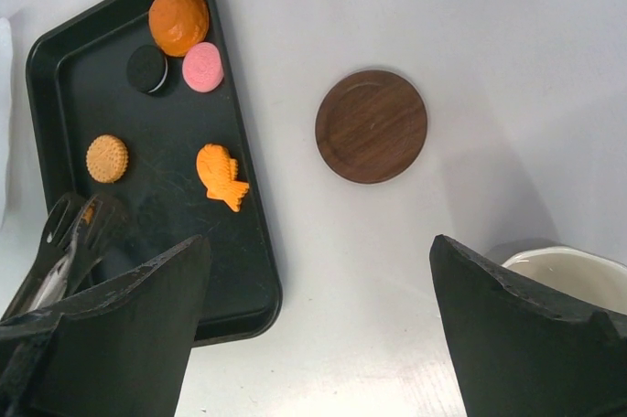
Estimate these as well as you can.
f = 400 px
From the camera's view, which way should the gripper move to reach the pink round: left or right?
A) right
B) left
B
Which of the gripper's sides, left or right, faces away from the orange fish cake from the wrist camera's view?
A) left
B) right
B
A guess about which side of the tan cookie near (107, 158) the pink round is on turned out incorrect. Which side was guessed, right or left?
A) right
B) left
B
If this photo were turned upside down, which would then appear higher in it: the tan cookie near (107, 158) or the orange bun?
A) the tan cookie
B) the orange bun
A
If you cut the photo in half but wanted to keep the black cookie near (147, 69), which half would you throw away, left or right?
A) right
B) left
A
To centre the orange bun in the photo, should the camera be panned left or right?
A) right
B) left
B
